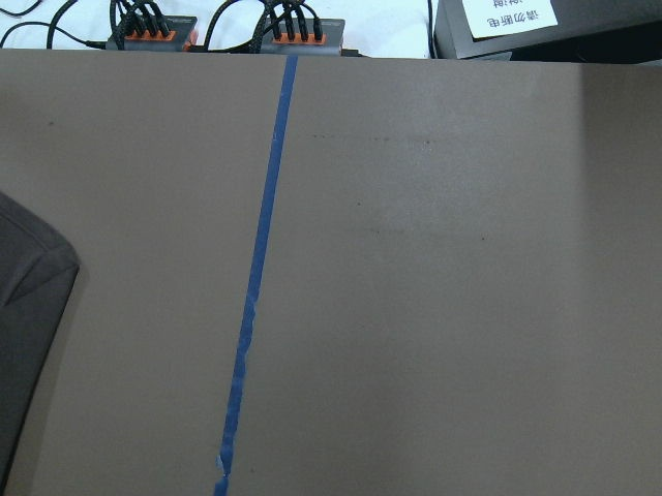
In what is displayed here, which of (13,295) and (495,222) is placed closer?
(495,222)

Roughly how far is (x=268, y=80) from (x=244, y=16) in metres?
0.148

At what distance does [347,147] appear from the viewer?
1.324 ft

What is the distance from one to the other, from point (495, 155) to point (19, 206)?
0.412 metres

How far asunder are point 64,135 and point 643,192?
0.492 m

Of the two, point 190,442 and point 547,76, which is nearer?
point 190,442

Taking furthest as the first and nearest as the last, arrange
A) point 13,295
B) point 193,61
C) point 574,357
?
point 193,61, point 13,295, point 574,357

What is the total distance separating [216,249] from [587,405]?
0.981 ft

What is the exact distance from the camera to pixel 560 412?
334 millimetres

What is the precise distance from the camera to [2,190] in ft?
1.404

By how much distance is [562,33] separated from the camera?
406mm

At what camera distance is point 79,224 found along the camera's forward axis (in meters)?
0.411

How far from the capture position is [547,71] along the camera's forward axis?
0.403 metres

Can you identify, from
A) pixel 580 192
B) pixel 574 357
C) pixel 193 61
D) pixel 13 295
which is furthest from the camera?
pixel 193 61

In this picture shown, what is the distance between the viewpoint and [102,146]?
1.406 feet

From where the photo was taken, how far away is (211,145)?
1.369ft

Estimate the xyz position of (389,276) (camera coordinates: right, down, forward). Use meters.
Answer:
(0.044, 0.023, 0.371)

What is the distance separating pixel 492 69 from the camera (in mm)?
408

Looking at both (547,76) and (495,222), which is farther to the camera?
(547,76)

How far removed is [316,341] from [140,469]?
0.160 meters

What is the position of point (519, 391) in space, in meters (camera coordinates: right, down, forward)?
(0.133, 0.103, 0.340)

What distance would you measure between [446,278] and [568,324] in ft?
0.304

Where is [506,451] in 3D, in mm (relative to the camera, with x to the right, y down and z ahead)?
(121, 142, 331)
